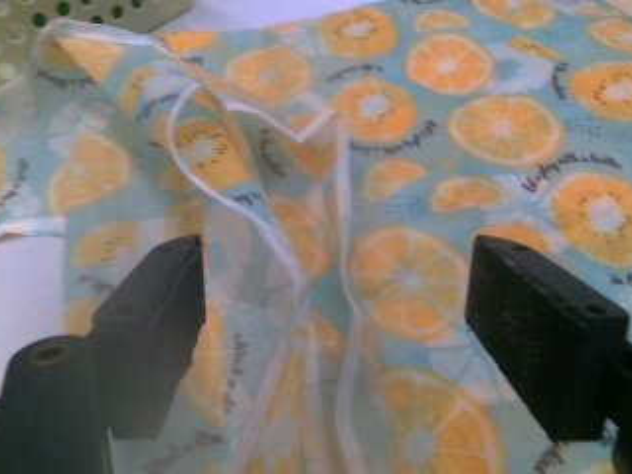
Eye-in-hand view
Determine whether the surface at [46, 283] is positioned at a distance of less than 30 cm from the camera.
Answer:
Yes
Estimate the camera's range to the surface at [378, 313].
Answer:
Somewhere near 16.3 cm.
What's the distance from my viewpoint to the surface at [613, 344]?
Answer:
Maybe 6.8 cm.
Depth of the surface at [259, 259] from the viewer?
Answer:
Around 16.7 cm.
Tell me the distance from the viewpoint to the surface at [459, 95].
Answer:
About 22.9 cm.
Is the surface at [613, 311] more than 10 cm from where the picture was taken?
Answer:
No
